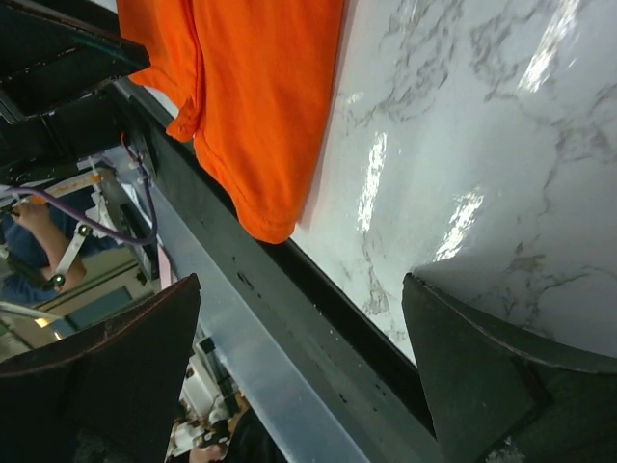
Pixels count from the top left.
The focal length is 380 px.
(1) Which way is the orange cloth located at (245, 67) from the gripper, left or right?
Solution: Left
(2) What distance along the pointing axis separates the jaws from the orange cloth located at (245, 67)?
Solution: 0.071 m
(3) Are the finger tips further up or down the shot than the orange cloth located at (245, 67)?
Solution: Down
